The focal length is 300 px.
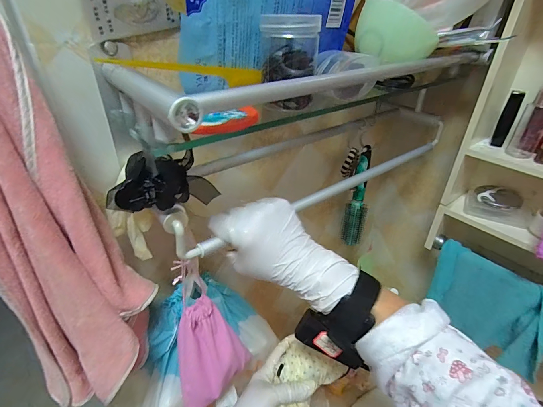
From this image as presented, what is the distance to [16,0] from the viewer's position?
0.728 feet

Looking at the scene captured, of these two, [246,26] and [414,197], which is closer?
[246,26]

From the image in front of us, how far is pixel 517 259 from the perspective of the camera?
567mm

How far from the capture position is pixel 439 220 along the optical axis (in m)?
0.55

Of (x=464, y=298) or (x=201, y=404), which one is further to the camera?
(x=464, y=298)

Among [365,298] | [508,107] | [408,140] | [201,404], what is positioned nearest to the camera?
[365,298]

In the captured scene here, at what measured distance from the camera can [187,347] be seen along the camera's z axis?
372 millimetres

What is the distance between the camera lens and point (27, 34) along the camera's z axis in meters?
0.23

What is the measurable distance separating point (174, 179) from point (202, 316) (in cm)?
18.8

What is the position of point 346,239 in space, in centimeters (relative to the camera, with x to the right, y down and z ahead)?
(16.1, 7.7, 64.0)

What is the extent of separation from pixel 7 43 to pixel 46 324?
0.787 ft

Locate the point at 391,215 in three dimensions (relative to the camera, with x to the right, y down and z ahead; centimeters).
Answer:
(29.6, 2.9, 73.6)

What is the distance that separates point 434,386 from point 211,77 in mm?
339

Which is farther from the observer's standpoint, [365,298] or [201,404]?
[201,404]

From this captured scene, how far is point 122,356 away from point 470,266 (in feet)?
1.85

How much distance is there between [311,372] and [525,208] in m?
0.44

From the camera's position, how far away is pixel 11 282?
0.823 feet

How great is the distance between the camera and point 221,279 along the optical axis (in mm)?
500

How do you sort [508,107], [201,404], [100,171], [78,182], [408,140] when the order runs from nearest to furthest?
[78,182], [100,171], [201,404], [508,107], [408,140]

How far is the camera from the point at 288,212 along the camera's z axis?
308mm

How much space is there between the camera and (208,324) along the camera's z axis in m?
0.38

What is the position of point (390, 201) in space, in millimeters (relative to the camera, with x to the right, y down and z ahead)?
(288, -4, 726)

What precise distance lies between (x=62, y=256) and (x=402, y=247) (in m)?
0.72
